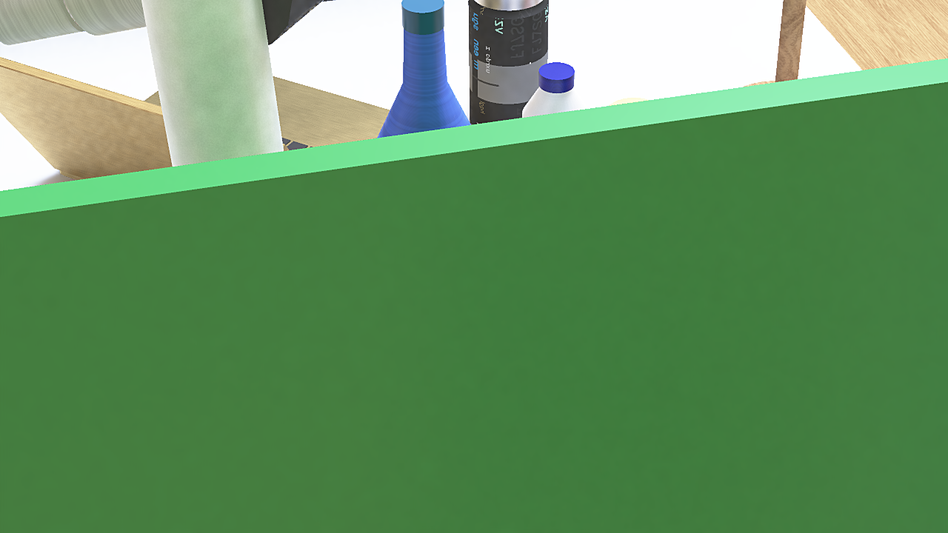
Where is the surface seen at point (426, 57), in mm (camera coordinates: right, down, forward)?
(-33, -146, 1274)

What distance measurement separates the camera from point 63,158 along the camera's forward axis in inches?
63.02

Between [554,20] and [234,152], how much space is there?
31.91 inches

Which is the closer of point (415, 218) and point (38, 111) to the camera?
point (415, 218)

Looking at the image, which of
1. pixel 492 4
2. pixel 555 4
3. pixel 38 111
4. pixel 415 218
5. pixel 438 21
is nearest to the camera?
pixel 415 218

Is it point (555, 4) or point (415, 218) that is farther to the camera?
point (555, 4)

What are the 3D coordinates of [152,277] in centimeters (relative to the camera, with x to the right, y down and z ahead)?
(-13.7, 0.5, 77.9)

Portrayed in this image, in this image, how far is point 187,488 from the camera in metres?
0.851

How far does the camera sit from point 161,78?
1.109 m

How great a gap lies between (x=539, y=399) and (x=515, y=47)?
79.4 cm

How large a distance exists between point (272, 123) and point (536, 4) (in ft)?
1.735

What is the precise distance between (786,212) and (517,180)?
5.36 inches

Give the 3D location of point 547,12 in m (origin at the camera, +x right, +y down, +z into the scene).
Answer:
(0.066, -0.228, 1.634)

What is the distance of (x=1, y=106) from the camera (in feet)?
5.041

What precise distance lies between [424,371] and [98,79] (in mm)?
1029

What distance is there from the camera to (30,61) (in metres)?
1.818

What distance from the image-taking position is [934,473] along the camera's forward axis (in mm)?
975

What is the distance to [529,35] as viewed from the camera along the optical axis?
1.623 metres

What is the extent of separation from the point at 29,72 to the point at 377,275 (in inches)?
27.81

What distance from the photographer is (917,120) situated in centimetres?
83.4

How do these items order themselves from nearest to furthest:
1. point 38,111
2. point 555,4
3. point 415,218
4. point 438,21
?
point 415,218, point 438,21, point 38,111, point 555,4

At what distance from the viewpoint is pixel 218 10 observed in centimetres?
107.2

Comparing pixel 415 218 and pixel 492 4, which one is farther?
pixel 492 4
